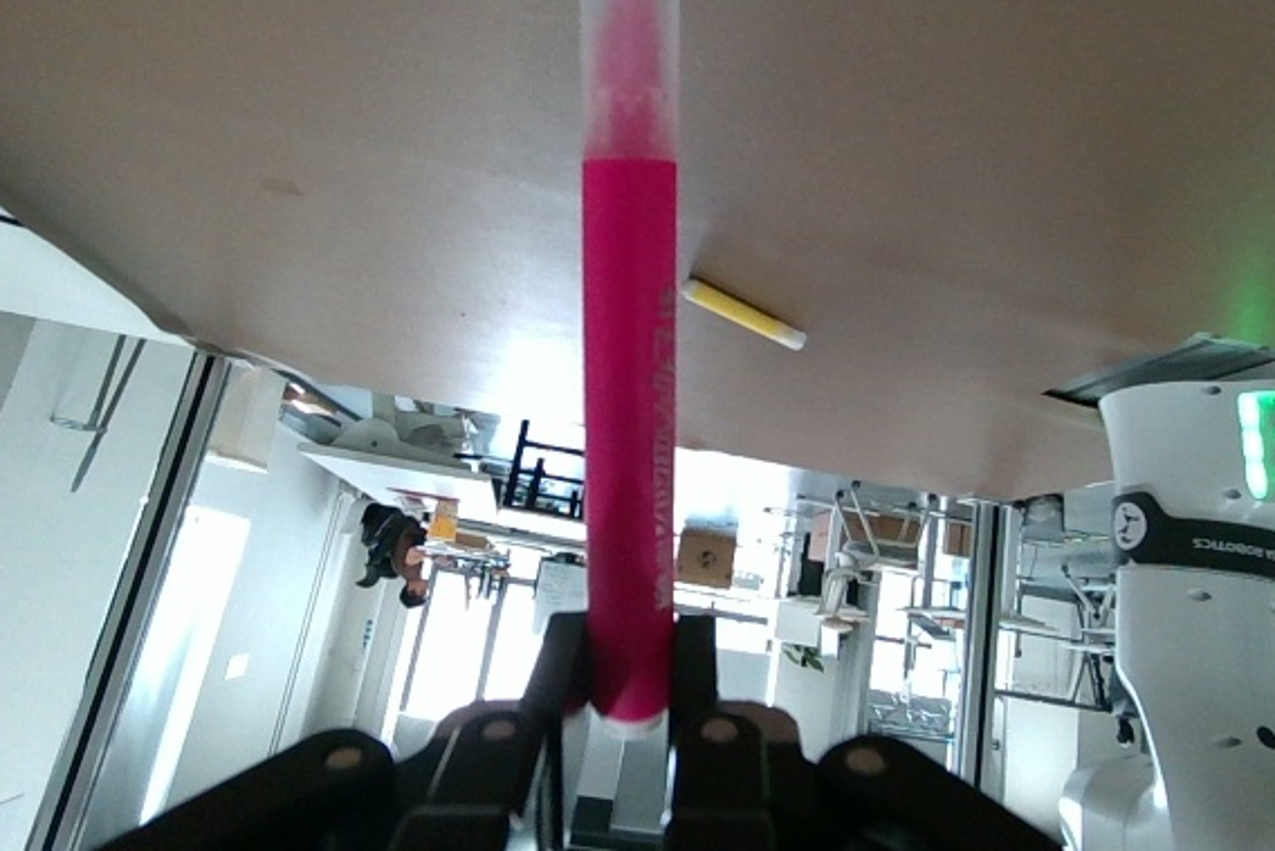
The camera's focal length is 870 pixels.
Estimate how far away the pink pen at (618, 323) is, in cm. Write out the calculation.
Real size ≈ 1.4 cm
Edges: (584, 323), (674, 323)
Apparent size = 674 - 584 = 90 px
Distance from the camera = focal length × real size / apparent size = 870 × 1.4 / 90 = 13.5 cm
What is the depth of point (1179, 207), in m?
0.458
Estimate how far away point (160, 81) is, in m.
0.502
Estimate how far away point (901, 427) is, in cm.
102.4
